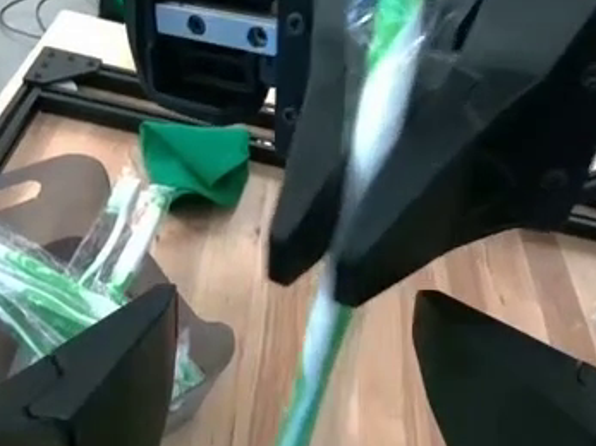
Which has the larger depth value, the green toothbrush at (359, 136) or pixel (153, 33)?
[a] the green toothbrush at (359, 136)
[b] pixel (153, 33)
Answer: [b]
In this image, is pixel (498, 7) over 7 centimetres away from the camera?
[a] No
[b] Yes
Answer: [b]
camera to pixel (285, 14) distance pls
[a] 6.4 centimetres
[b] 13.6 centimetres
Answer: [b]
Can you tell how far pixel (40, 187) is from the camera?
[a] 19.9 centimetres
[b] 36.8 centimetres
Answer: [b]
Estimate depth: pixel (474, 112).
[a] 16.9 centimetres
[b] 10.2 centimetres
Answer: [b]
Can you tell me which is farther away, pixel (385, 374) or pixel (516, 249)?
[a] pixel (385, 374)
[b] pixel (516, 249)
Answer: [b]
Measure pixel (40, 187) to the green toothbrush at (359, 136), straight line.
[a] 11.7 centimetres
[b] 7.0 centimetres
[c] 33.1 centimetres
[d] 19.7 centimetres
Answer: [c]
